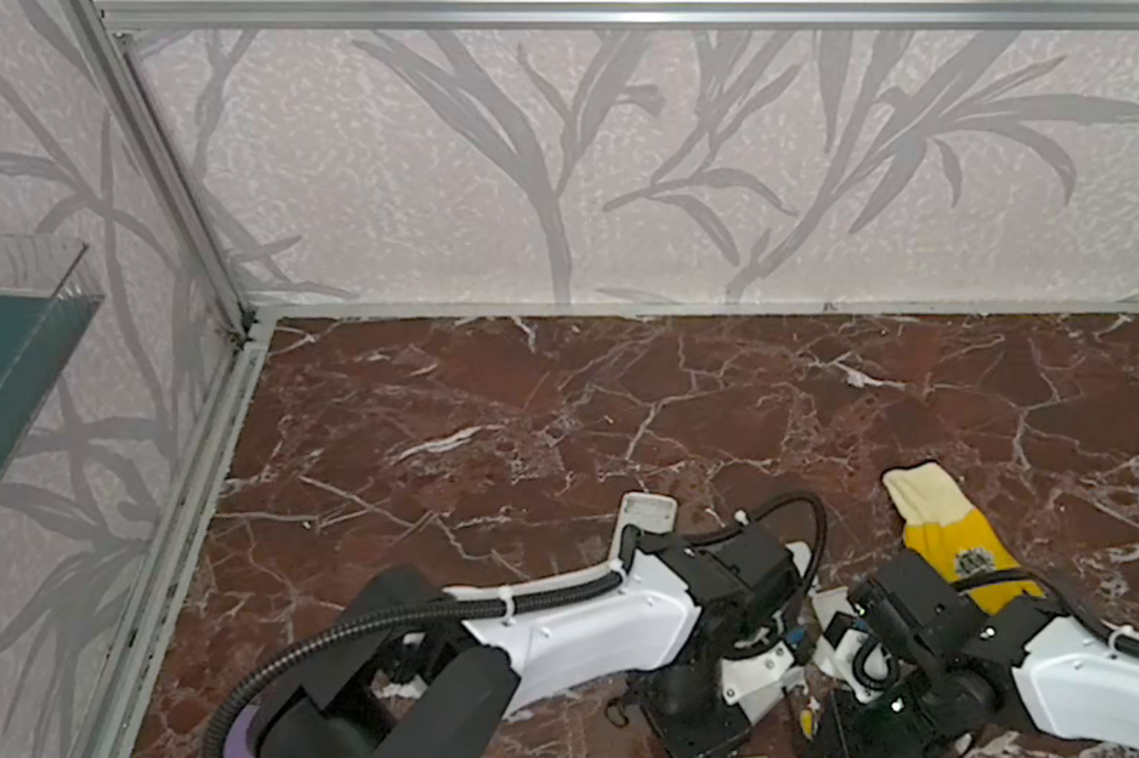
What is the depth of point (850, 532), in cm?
106.1
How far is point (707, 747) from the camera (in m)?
0.810
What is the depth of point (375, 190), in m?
1.164
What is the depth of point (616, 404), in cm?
116.8
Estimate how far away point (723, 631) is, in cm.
68.6
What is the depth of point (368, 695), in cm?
52.7
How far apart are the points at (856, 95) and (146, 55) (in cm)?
70.1
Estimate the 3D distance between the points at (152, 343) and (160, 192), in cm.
16.0
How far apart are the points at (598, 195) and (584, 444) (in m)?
0.280
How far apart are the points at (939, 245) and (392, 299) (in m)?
0.659
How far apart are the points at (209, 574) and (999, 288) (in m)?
0.933
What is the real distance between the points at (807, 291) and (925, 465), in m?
0.295
